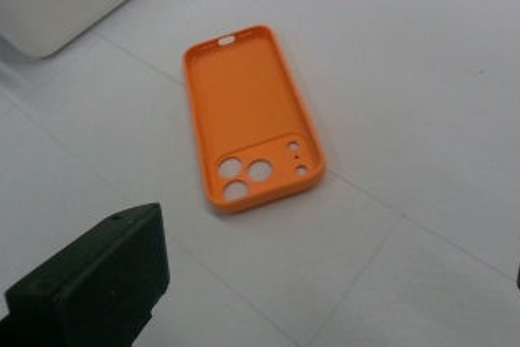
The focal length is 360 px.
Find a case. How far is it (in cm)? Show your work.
Location: (253, 116)
Edges: (194, 136), (301, 100)
Apparent size = sqrt((301 - 194)^2 + (136 - 100)^2) = 113 px
Actual size: about 7.8 cm
Depth = focal length * actual size / apparent size = 360 * 7.8 / 113 = 24.8 cm
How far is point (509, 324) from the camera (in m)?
0.176
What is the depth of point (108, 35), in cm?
31.6
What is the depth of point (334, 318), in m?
0.188
